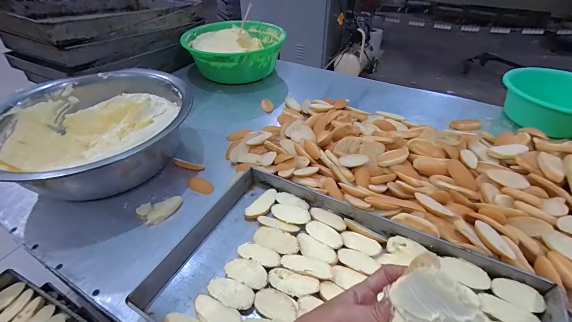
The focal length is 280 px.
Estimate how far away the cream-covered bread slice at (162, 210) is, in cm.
64.9
